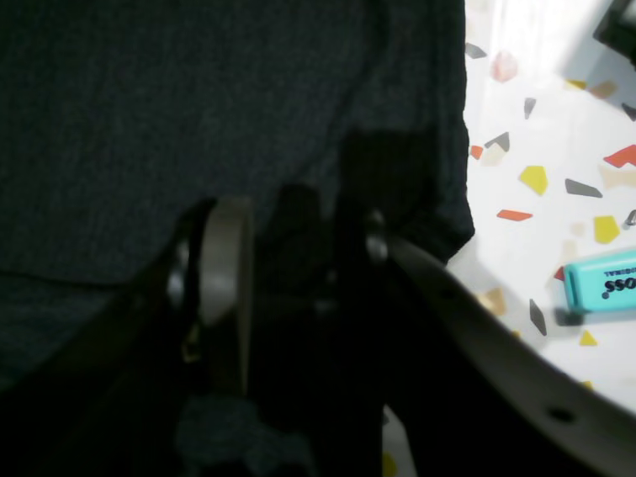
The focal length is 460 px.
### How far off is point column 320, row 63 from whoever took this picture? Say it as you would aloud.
Eight inches

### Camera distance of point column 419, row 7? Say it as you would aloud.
Eight inches

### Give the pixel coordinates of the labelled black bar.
Not visible

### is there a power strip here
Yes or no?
No

